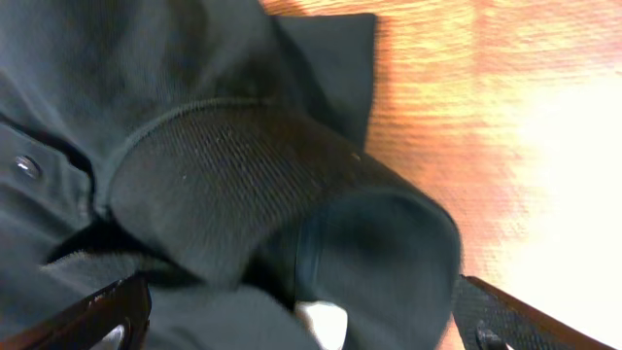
How far left or right, up or down, and forward or back must the fingertips move to reach the metal button seen at (x=26, y=165)?
A) 4.6 inches to the right / 0.8 inches up / 1.8 inches forward
B) 4.6 inches to the left / 0.8 inches down / 1.8 inches forward
C) 4.6 inches to the right / 0.8 inches down / 1.8 inches forward
D) 4.6 inches to the left / 0.8 inches up / 1.8 inches forward

D)

